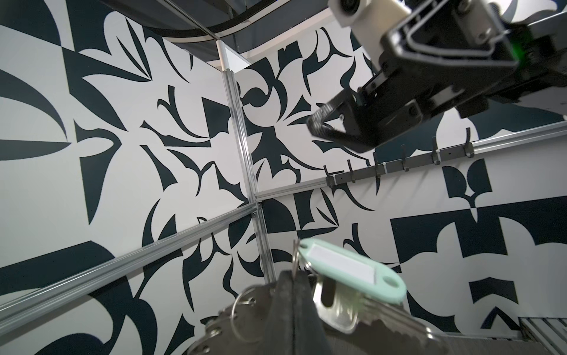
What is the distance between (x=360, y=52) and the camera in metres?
0.639

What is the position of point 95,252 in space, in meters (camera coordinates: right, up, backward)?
(-0.351, -0.139, -0.355)

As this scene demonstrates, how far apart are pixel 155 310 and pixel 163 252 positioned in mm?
116

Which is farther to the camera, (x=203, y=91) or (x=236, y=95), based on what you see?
(x=236, y=95)

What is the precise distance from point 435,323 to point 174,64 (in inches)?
42.33

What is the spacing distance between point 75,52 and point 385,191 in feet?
2.664

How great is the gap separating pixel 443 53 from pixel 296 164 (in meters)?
0.633

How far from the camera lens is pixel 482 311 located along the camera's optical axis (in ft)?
1.831

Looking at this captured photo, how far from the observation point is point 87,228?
352mm

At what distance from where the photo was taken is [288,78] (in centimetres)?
73.7

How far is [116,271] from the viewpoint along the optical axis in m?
0.358

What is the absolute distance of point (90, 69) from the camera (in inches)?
15.65

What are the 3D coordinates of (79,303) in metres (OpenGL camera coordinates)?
(-0.350, -0.207, -0.328)

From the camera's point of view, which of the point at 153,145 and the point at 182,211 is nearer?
the point at 153,145

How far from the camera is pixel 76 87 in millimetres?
375

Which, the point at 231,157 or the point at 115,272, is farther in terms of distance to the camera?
the point at 231,157

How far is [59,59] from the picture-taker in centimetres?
35.9
